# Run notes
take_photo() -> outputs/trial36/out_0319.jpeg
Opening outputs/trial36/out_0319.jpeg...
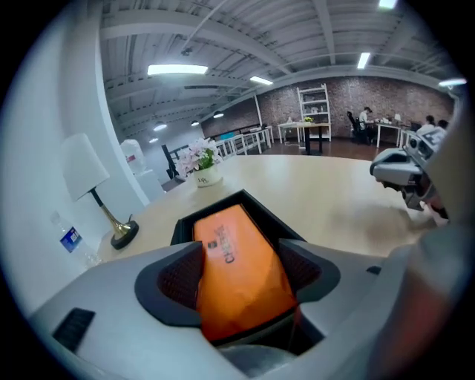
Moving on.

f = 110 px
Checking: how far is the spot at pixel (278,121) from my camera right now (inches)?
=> Somewhere near 168.6 inches.
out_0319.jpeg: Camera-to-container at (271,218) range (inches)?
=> Roughly 5.2 inches.
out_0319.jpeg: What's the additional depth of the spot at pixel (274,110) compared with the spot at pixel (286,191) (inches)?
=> The spot at pixel (274,110) is farther by 149.5 inches.
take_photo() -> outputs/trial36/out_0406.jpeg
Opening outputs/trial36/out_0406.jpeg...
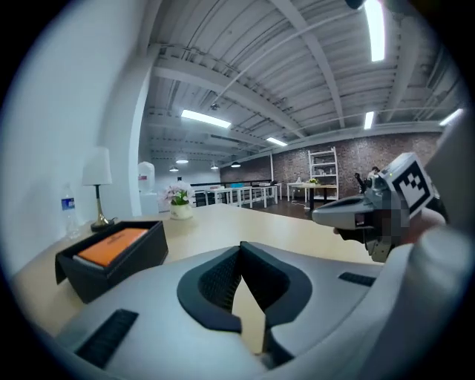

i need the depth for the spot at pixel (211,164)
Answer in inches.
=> Roughly 211.9 inches from the viewpoint.
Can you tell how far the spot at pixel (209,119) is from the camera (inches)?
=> Its depth is about 83.6 inches.
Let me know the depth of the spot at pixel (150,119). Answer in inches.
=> That's 86.5 inches.
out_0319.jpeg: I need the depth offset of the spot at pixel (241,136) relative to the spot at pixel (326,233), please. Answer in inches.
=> Approximately 121.8 inches.
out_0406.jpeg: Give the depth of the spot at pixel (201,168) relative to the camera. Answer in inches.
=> Approximately 199.8 inches.
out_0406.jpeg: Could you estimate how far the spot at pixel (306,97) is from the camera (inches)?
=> The camera is 79.9 inches from the spot at pixel (306,97).
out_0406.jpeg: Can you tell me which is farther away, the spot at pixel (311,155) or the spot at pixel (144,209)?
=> That's the spot at pixel (311,155).
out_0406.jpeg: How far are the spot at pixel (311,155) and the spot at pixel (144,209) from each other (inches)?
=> It's about 206.2 inches.
